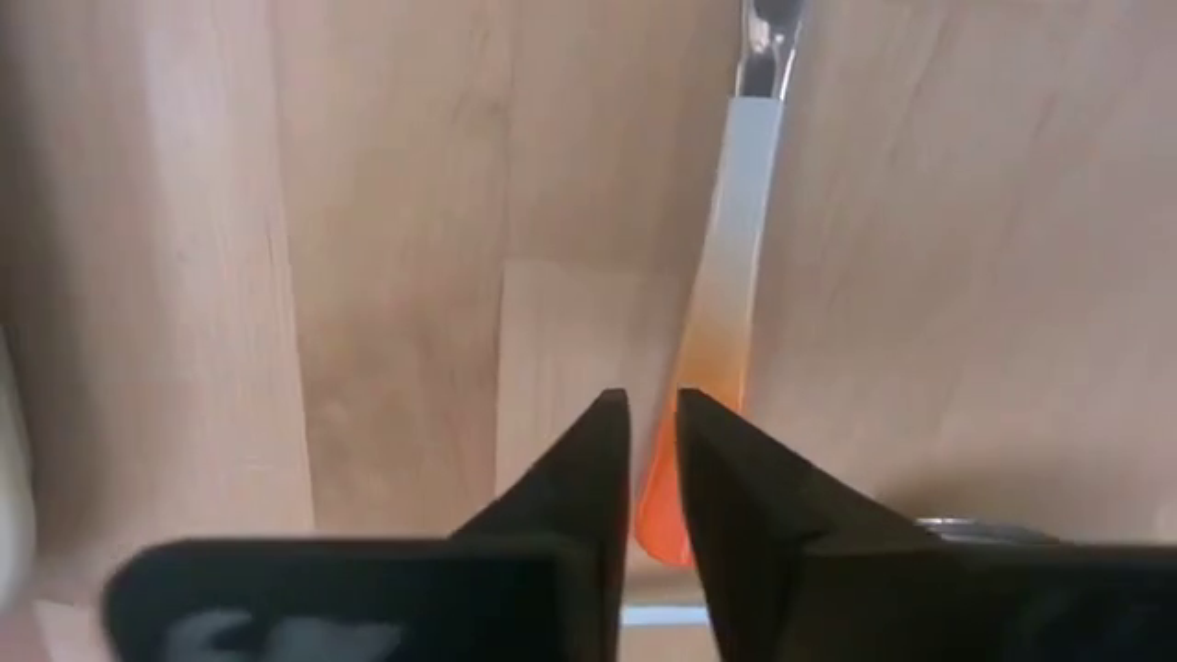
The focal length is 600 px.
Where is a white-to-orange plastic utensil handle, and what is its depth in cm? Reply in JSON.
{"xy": [718, 330], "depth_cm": 11.4}
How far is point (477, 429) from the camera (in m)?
0.131
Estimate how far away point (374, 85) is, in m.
0.111
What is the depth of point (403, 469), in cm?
13.8
